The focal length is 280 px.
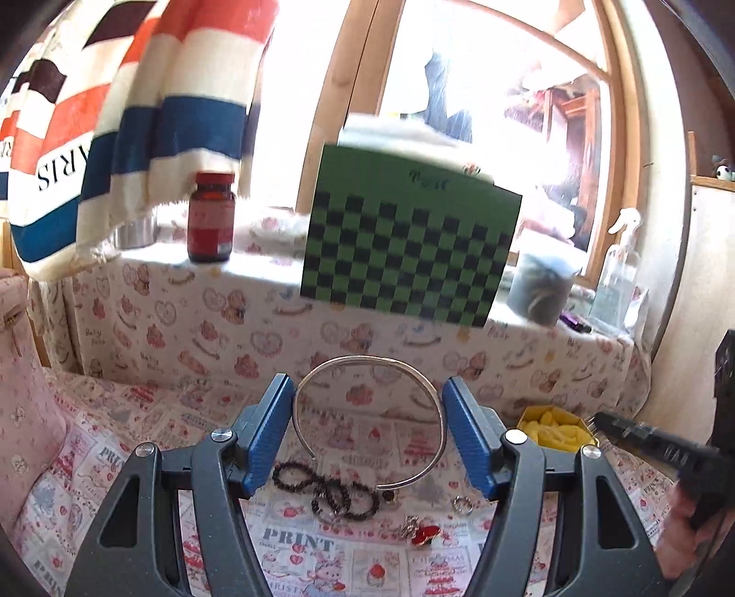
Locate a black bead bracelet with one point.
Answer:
[330, 490]

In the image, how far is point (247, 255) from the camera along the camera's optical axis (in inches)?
12.87

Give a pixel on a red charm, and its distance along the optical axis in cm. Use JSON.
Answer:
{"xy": [424, 532], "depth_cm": 17.0}

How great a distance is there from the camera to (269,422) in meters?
0.085

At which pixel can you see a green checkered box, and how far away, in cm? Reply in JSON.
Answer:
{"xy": [409, 244], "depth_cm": 22.3}

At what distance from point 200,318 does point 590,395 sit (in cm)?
55.9

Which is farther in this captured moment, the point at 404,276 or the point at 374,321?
the point at 374,321

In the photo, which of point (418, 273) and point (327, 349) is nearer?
point (418, 273)

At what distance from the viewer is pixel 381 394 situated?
1.025ft

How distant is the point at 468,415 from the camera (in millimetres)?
87

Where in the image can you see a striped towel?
[128, 114]

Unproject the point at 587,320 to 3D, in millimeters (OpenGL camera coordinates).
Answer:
(367, -23, -359)

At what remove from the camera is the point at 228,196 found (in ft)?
0.879

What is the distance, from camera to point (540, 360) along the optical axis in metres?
0.299

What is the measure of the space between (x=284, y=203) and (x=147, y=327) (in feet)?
0.871

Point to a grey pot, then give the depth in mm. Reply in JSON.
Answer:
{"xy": [539, 289], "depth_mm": 297}

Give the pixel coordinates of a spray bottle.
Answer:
[617, 271]

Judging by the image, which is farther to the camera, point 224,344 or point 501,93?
point 501,93

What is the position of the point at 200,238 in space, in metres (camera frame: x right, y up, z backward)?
(-0.180, 0.075, -0.264)

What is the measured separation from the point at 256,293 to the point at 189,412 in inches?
6.10

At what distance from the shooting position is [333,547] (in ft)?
0.503

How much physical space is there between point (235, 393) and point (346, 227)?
0.764 feet

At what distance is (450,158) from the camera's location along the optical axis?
226 millimetres
